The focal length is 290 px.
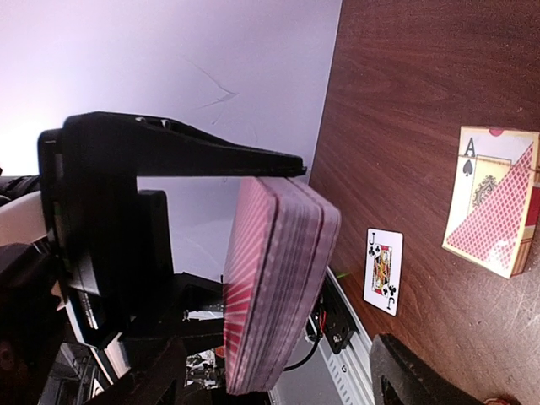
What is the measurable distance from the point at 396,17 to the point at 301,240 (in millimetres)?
315

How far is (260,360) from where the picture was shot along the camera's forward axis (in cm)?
7.0

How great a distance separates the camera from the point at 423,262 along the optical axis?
0.235m

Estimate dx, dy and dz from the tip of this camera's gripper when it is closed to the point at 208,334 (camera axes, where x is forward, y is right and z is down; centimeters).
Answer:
(1.4, -2.8, 0.0)

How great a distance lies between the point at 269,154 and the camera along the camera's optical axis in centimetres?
9.8

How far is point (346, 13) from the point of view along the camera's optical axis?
0.357 meters

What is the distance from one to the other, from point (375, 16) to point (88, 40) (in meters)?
0.450

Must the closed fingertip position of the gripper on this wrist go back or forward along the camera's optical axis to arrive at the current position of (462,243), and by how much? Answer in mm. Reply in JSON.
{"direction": "forward", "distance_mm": 79}

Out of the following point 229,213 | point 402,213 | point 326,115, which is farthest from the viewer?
point 229,213

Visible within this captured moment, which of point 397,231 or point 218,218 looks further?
point 218,218

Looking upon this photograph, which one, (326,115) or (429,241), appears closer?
(429,241)

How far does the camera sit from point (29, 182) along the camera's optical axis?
110mm

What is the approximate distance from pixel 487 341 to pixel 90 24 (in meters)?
0.645

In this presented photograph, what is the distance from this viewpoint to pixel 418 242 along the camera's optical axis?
24.3 cm

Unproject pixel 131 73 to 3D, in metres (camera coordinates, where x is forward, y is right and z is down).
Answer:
(0.411, -0.242, -0.214)

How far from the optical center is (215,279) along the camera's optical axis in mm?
647

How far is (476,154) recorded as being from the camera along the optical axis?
0.524 feet

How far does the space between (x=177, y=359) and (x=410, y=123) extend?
0.270 metres

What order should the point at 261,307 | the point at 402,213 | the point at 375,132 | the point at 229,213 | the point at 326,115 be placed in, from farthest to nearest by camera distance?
1. the point at 229,213
2. the point at 326,115
3. the point at 375,132
4. the point at 402,213
5. the point at 261,307

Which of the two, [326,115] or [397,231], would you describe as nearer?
[397,231]

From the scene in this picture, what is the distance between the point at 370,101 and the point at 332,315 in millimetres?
295

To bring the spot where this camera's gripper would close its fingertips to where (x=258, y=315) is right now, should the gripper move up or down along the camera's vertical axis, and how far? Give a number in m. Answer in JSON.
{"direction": "up", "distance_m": 0.027}

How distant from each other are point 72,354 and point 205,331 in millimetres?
5048

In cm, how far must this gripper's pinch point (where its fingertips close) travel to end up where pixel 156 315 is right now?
6.2

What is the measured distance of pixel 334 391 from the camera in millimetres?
361

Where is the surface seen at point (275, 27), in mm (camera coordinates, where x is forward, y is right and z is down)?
(414, 2, -286)

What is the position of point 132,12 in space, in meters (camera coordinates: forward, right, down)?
(0.358, -0.232, -0.308)
